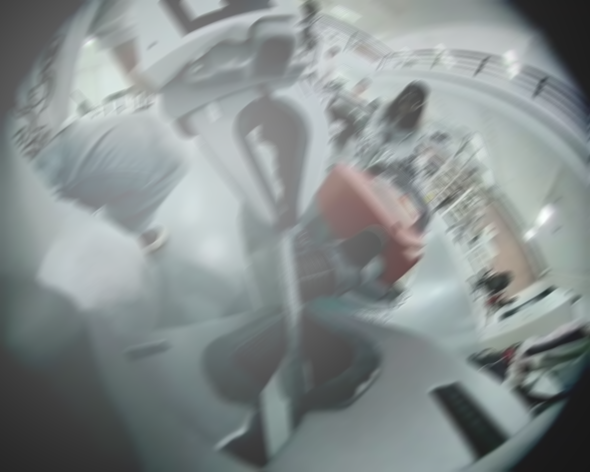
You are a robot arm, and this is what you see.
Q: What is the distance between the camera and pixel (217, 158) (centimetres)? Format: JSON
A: {"answer_cm": 7.6}
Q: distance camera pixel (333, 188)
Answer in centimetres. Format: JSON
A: {"answer_cm": 19.6}
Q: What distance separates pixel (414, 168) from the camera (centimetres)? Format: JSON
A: {"answer_cm": 180.2}
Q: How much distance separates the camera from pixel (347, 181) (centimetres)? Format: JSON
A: {"answer_cm": 18.1}
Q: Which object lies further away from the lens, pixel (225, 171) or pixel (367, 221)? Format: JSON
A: {"answer": "pixel (367, 221)"}
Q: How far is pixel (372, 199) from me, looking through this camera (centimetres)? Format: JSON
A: {"answer_cm": 16.8}
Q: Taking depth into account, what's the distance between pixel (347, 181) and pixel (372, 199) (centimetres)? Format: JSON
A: {"answer_cm": 4.4}
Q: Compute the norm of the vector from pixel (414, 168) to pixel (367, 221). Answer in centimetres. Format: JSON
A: {"answer_cm": 277.6}
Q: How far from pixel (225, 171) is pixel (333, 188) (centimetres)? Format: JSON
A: {"answer_cm": 15.6}
